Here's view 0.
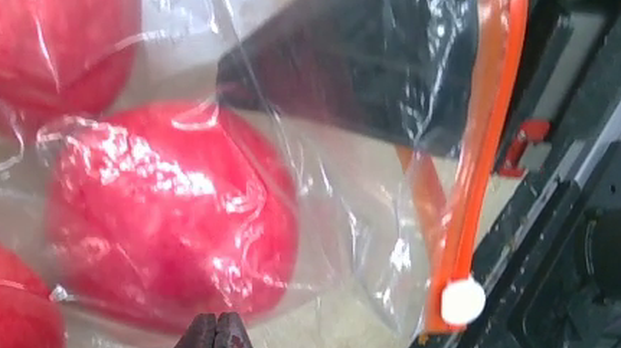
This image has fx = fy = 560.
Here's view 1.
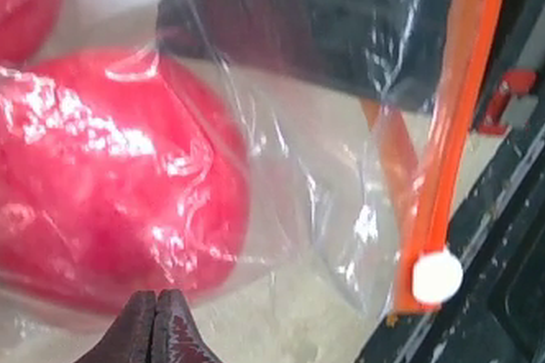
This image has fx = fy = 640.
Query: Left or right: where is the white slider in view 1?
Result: Right.
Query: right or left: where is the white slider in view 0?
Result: Right.
